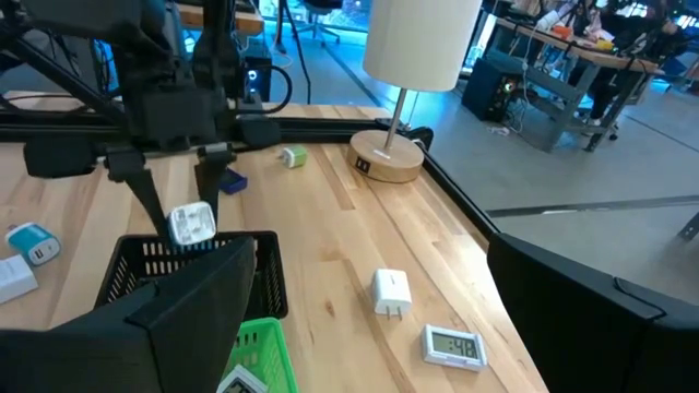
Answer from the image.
Operator: distance from fingertips to the clock (inches)? Answer in a sentence.
Robot: The Euclidean distance from the gripper fingertips to the clock is 12.0 in.
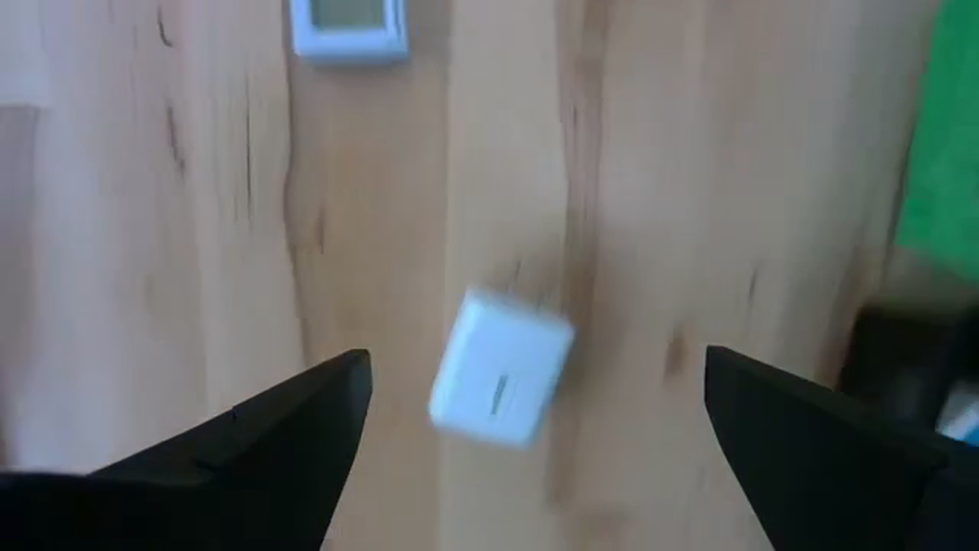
Operator: distance from fingertips to the white plug block at column 511, row 339 (inches)? Answer in a sentence.
Robot: The Euclidean distance from the gripper fingertips to the white plug block at column 511, row 339 is 2.0 in.
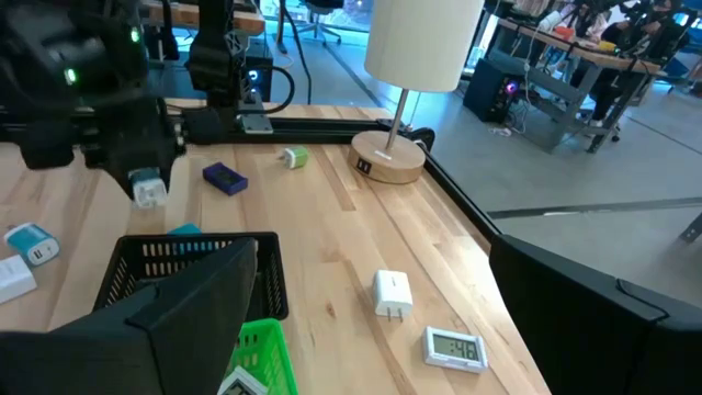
Operator: distance from fingertips to the clock at column 454, row 350 (inches)? Answer in a sentence.
Robot: The Euclidean distance from the gripper fingertips to the clock at column 454, row 350 is 12.0 in.
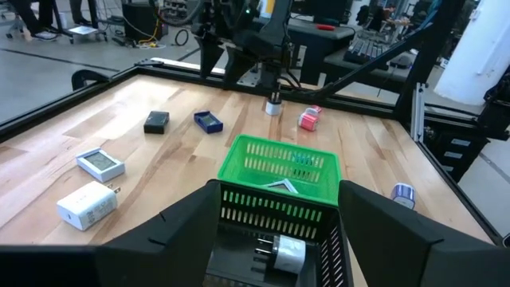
Operator: distance from fingertips to the black basket at column 263, row 214 (inches)? Answer in a sentence.
Robot: The Euclidean distance from the gripper fingertips to the black basket at column 263, row 214 is 7.8 in.
